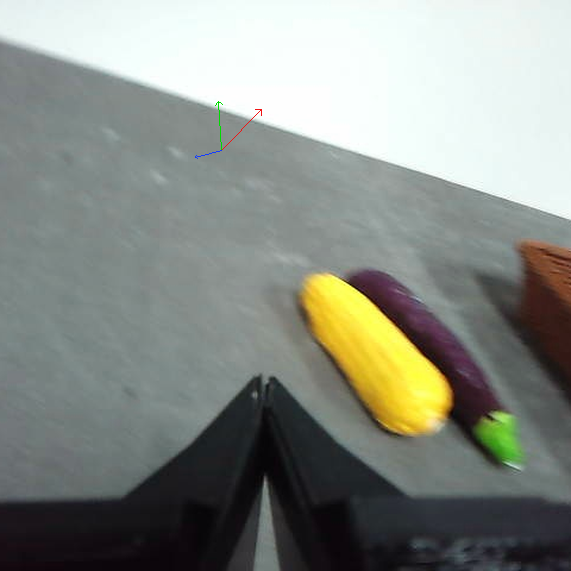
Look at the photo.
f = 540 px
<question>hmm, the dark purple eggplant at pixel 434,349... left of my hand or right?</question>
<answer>Right.</answer>
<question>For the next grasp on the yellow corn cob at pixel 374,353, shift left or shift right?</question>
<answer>Right.</answer>
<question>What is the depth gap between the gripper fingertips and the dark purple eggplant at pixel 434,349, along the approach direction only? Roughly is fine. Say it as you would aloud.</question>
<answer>Eight inches.</answer>
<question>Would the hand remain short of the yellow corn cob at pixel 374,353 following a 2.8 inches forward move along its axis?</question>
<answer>Yes.</answer>
